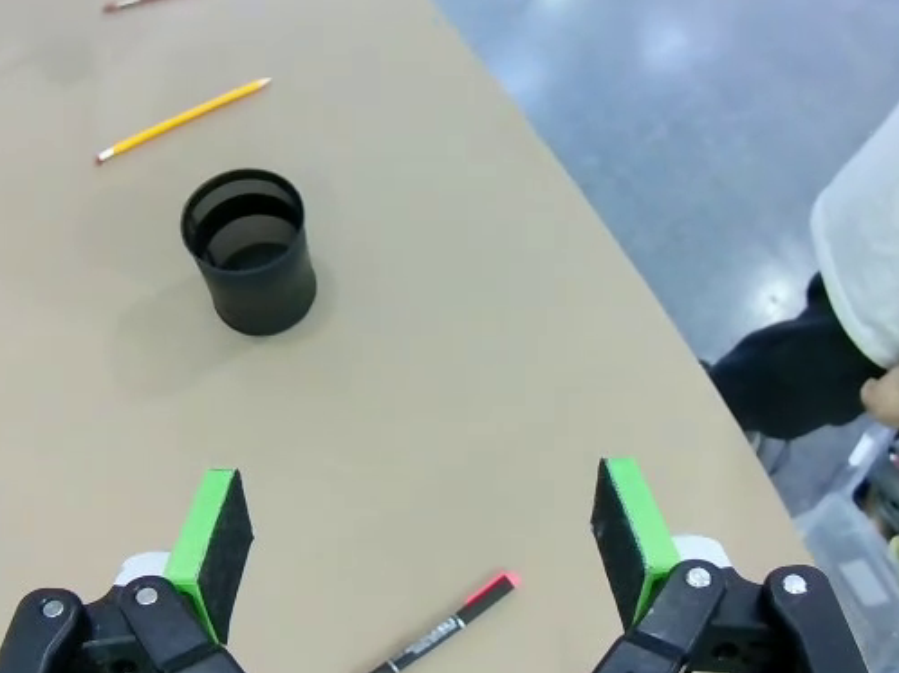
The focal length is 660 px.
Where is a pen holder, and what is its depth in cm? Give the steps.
Location: (242, 222)
Edge pixels: (230, 171), (271, 334)
Size in the image = √((271 − 230)² + (334 − 171)²) = 168 px
True size ≈ 12.3 cm
Distance = focal length × true size ÷ size in the image = 660 × 12.3 ÷ 168 = 48.3 cm
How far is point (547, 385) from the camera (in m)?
0.48
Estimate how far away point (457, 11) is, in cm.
208.0
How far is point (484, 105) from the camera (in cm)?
60.4
